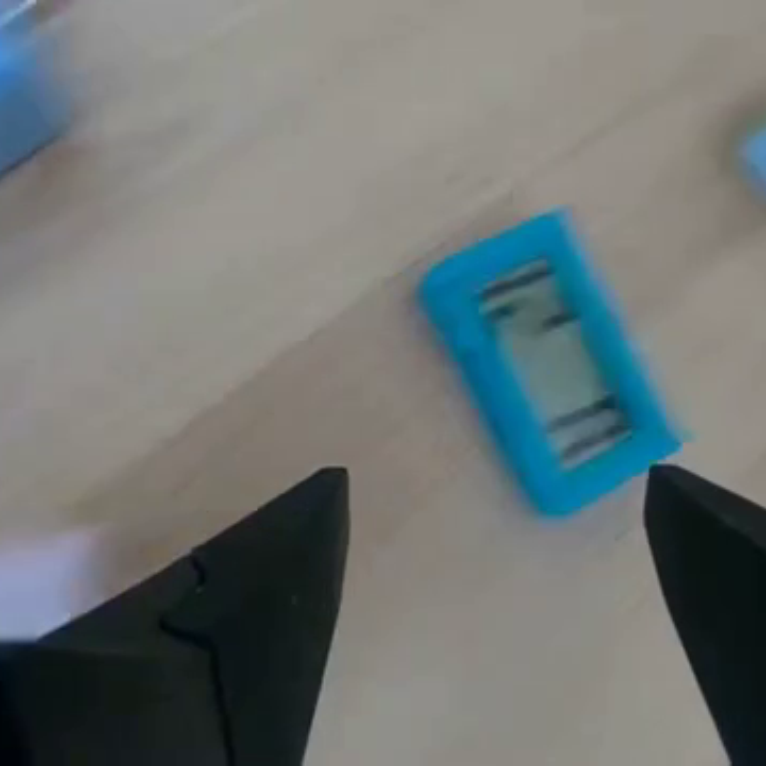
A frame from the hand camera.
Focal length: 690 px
### Hooking the blue-framed LCD clock and towing it leftward across the picture would take it which way, away from the centre or toward the centre?
1) away from the centre
2) toward the centre
2) toward the centre

### If the blue-framed LCD clock were pushed a little toward the right edge of the frame, would it get farther from the centre?
1) yes
2) no
1) yes

